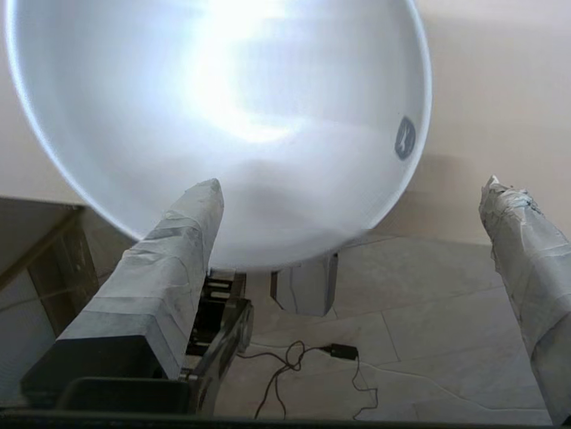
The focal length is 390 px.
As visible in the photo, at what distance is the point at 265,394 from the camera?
184.7 cm

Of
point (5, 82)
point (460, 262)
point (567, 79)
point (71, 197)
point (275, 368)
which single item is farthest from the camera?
point (275, 368)

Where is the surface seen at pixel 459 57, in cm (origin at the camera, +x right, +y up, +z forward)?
(7.1, 6.4, 14.8)

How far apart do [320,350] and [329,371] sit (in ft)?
0.47

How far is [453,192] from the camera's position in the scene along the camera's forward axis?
168mm

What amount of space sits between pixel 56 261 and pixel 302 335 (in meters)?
0.96

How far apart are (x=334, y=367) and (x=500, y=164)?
1676 millimetres

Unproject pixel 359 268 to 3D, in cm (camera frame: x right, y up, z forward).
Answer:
(27.4, -19.7, 137.6)

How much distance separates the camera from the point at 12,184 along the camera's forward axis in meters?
0.19

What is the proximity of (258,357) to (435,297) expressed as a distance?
81.0 cm

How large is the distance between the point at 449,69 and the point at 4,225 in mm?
1257

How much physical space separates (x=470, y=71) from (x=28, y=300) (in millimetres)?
1505

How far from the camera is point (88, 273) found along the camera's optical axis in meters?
1.57

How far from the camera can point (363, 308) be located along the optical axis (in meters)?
1.49

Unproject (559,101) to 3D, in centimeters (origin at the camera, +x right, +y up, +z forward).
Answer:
(11.0, 4.5, 14.1)

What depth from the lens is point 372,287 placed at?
1419mm

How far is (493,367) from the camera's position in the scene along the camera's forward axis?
1.58 meters

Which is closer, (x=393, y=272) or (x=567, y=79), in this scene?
(x=567, y=79)

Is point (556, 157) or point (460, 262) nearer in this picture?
point (556, 157)

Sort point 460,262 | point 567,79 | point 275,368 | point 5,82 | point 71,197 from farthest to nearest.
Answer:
point 275,368 → point 460,262 → point 71,197 → point 5,82 → point 567,79

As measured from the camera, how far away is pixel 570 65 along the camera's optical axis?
13.7 centimetres

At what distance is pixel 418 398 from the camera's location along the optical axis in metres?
1.74

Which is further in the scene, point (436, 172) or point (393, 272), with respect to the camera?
point (393, 272)
